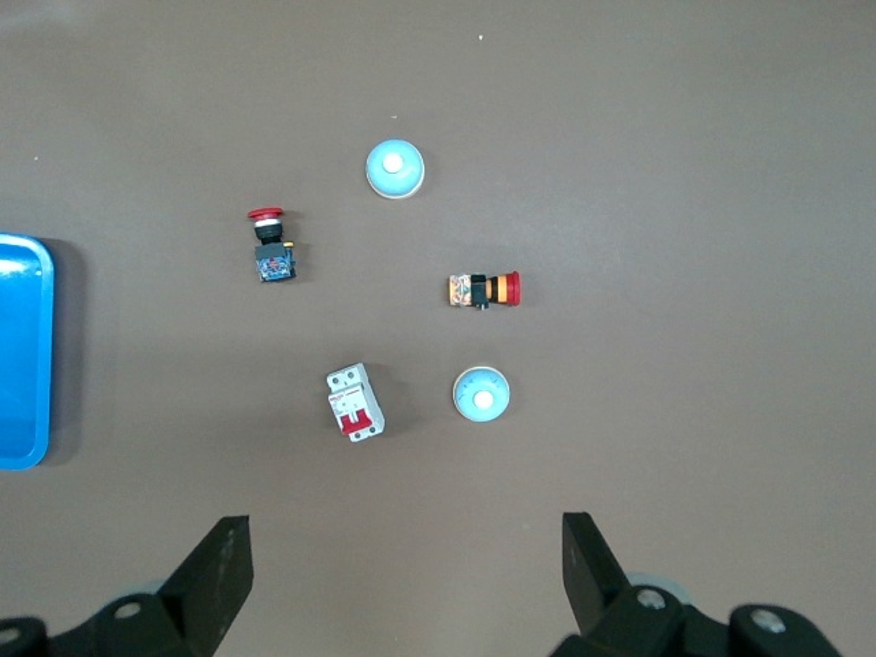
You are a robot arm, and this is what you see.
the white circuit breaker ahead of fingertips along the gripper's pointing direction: 37.9 cm
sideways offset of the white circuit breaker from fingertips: Left 7.1 cm
